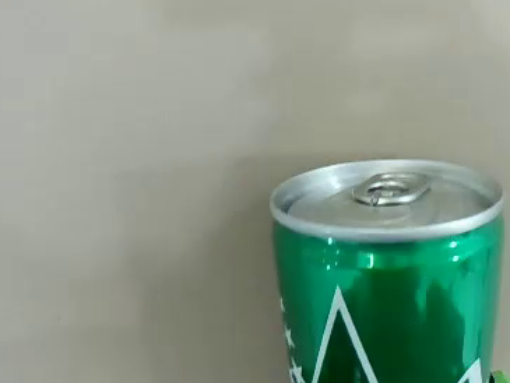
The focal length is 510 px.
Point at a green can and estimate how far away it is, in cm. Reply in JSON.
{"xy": [387, 245], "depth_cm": 8.9}
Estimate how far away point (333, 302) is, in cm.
9.6
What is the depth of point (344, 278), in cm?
9.3
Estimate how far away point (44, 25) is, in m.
0.108
